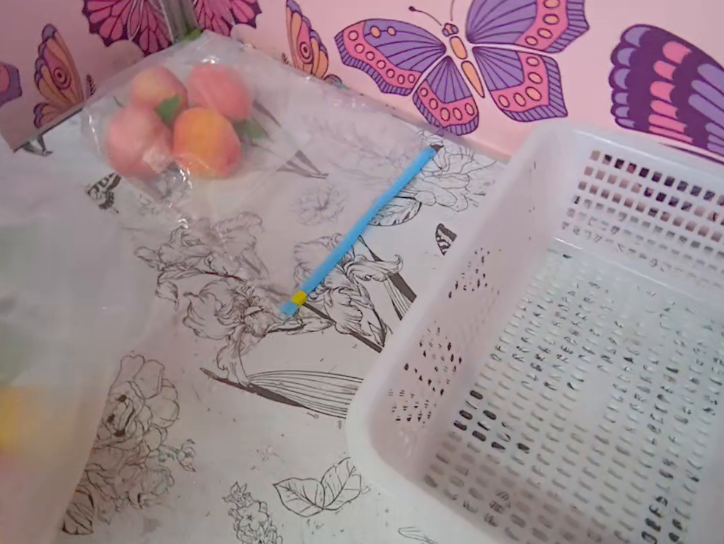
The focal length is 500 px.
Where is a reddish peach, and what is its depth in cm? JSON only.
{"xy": [138, 134], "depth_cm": 51.9}
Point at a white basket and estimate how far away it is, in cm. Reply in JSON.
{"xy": [629, 390], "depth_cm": 40.5}
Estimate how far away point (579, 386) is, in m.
0.410
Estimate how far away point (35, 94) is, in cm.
67.0
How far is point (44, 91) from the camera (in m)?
0.678
